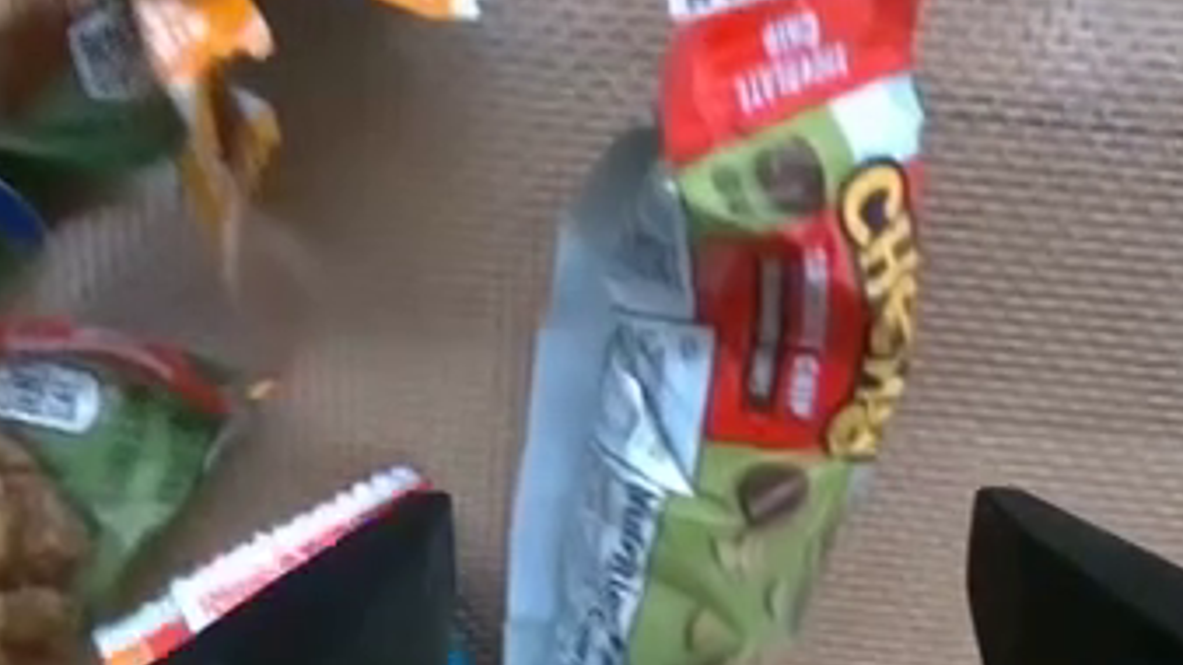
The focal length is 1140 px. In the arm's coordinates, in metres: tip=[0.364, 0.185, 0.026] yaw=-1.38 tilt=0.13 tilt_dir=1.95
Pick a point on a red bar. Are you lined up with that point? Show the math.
Red bar: at (747, 495)
Where the gripper would land: (722, 484)
Offset right in the image ≈ 0.003 m
Offset up in the image ≈ -0.002 m
Image right, in the arm's axes = (cos(yaw), sin(yaw)) = (cos(-1.38), sin(-1.38)) = (0.190, -0.982)
Image up, in the arm's axes = (-sin(yaw), cos(yaw)) = (0.982, 0.190)
Move = offset right · image right + offset up · image up = 0.003 · (0.190, -0.982) + (-0.002) · (0.982, 0.190) = (-0.001, -0.003) m
Goal = tip + move = (0.364, 0.185) + (-0.001, -0.003) = (0.363, 0.182) m
Distance to move = √((-0.001)² + (-0.003)²) = 0.003 m
Lined up (within 0.02 m)? 0.003 < 0.02, so yes
